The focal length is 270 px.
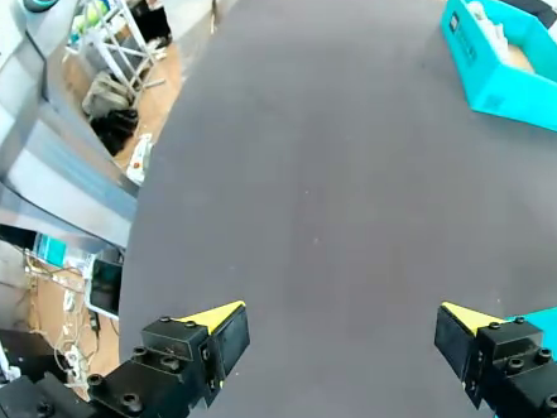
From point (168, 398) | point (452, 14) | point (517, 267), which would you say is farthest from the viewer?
point (452, 14)

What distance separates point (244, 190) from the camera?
1.411 ft

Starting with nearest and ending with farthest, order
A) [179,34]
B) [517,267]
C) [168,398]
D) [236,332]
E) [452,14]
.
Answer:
1. [168,398]
2. [236,332]
3. [517,267]
4. [452,14]
5. [179,34]

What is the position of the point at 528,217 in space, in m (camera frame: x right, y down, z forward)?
(0.430, 0.015, 0.311)

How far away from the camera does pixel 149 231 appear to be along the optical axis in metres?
0.442

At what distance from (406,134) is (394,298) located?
27.9cm

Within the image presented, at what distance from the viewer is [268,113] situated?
47.9 centimetres

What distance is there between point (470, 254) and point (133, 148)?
1.884m

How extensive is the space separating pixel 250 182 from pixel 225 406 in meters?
0.358

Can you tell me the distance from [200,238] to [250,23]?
604mm

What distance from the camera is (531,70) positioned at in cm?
41.1

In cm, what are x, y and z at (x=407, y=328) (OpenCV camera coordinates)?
(17.0, 16.9, 30.9)

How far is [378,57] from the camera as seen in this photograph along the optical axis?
0.492 metres

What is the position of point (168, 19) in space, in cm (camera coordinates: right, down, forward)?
(-51.1, -75.5, 82.6)

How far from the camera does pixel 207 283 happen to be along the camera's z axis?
38.9 cm

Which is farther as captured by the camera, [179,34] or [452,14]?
[179,34]

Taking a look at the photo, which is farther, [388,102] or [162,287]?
[388,102]

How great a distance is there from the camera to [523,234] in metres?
0.305

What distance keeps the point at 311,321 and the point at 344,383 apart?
0.334ft

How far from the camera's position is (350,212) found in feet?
1.256

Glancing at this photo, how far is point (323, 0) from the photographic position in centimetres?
62.6

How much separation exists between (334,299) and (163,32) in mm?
2854

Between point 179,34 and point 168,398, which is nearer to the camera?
point 168,398
